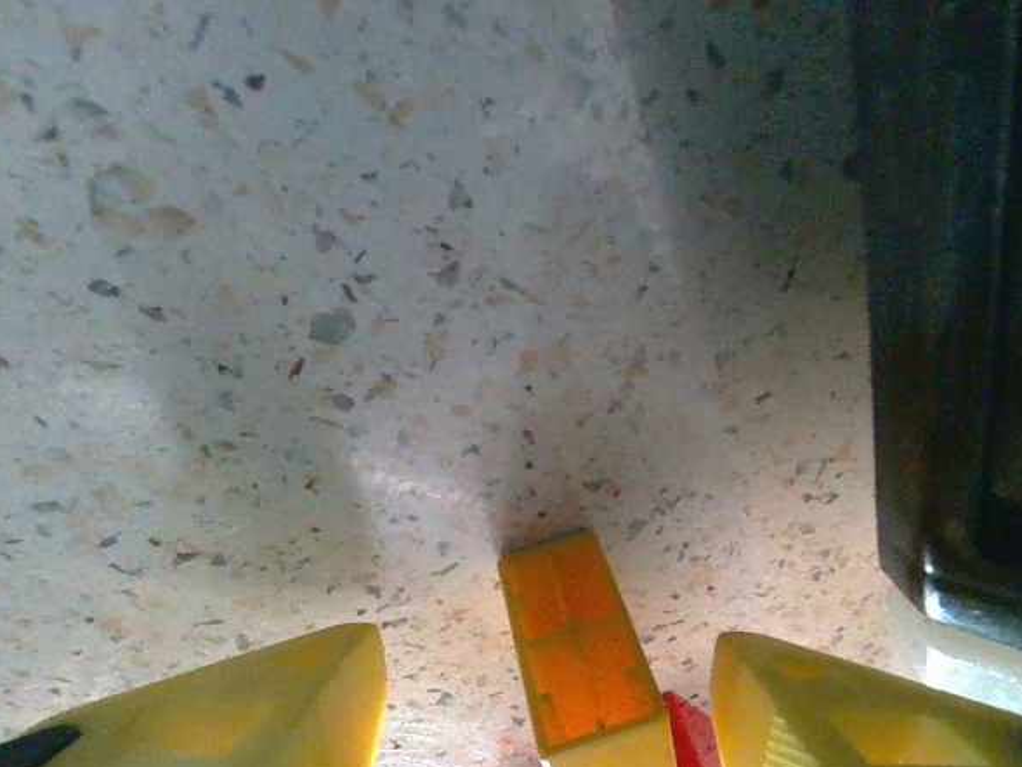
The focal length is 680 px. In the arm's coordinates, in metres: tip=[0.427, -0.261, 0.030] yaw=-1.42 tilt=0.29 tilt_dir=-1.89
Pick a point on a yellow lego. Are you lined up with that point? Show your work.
Yellow lego: pixel (597, 710)
Where the gripper would land: (547, 663)
Error right in the image: about 0.003 m
Error up in the image: about 0.007 m (as if seen from straight overhead; perspective puts the point's pixel below the landing spot)
Image right, in the arm's axes = (cos(yaw), sin(yaw)) = (cos(-1.42), sin(-1.42)) = (0.150, -0.989)
Image up, in the arm's axes = (-sin(yaw), cos(yaw)) = (0.989, 0.150)
Move = error right * image right + error up * image up = 0.003 * (0.150, -0.989) + 0.007 * (0.989, 0.150) = (0.007, -0.002) m
New position = tip + move = (0.427, -0.261) + (0.007, -0.002) = (0.434, -0.263) m
Distance to move = sqrt(0.007^2 + (-0.002)^2) = 0.007 m
Lined up (within 0.02 m)? 0.007 < 0.02, so yes
